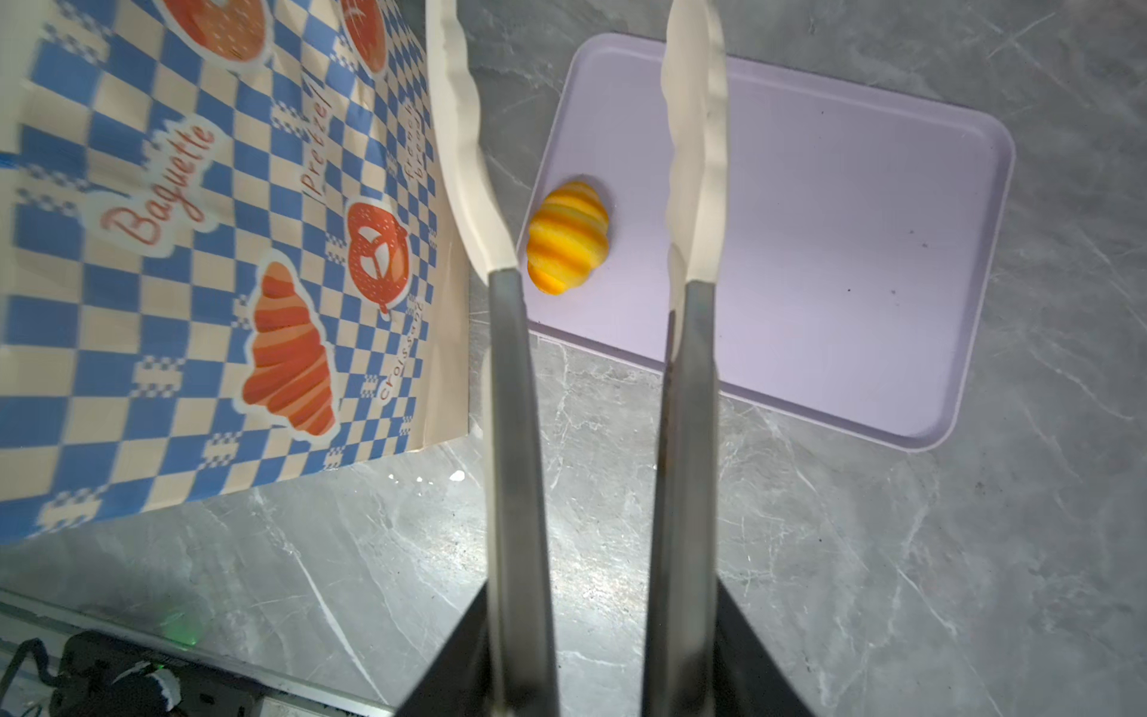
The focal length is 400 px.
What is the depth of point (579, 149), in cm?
37.4
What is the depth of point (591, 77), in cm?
37.9
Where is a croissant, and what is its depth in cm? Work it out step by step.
Pixel: (288, 382)
Edges: (276, 262), (290, 423)
Span in pixels = √((290 - 276)² + (423 - 262)²) = 162 px
True span ≈ 6.2 cm
Depth = focal length × true span / span in pixels = 400 × 6.2 / 162 = 15.3 cm
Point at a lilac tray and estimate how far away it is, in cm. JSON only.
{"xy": [870, 175], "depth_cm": 34.7}
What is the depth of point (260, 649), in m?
0.365
